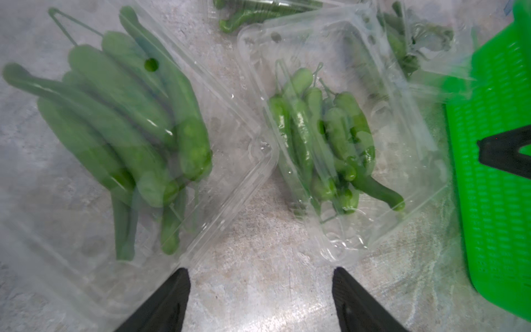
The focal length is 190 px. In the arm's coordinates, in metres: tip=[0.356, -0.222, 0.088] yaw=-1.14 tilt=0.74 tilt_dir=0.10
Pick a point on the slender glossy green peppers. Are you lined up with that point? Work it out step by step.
Slender glossy green peppers: pixel (302, 135)
Where the gripper would land if lowered straight down: (238, 250)
Gap right in the picture: about 0.048 m
Gap up in the picture: about 0.091 m
Picture right, in the arm's axes = (cos(yaw), sin(yaw)) = (cos(-1.14), sin(-1.14)) = (0.418, -0.909)
Picture up, in the arm's axes = (-sin(yaw), cos(yaw)) = (0.909, 0.418)
Move = gap right * picture right + gap up * picture up = 0.048 * (0.418, -0.909) + 0.091 * (0.909, 0.418) = (0.103, -0.006) m
Target = tip + move = (0.356, -0.222) + (0.103, -0.006) = (0.459, -0.228) m
Distance to move = sqrt(0.103^2 + (-0.006)^2) = 0.103 m
Lined up (within 0.02 m)? 0.103 >= 0.02, so no
